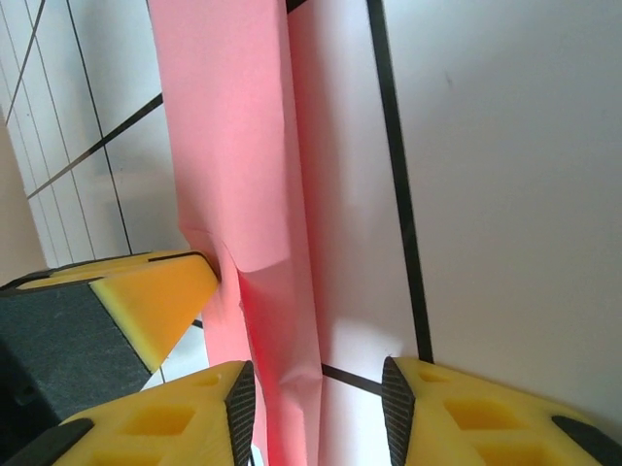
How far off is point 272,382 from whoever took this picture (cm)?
12.2
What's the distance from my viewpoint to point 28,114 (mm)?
374
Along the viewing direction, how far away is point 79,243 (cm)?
34.0
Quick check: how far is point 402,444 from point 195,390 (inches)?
1.8
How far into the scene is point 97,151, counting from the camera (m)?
0.237
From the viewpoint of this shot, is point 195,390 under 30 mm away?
no
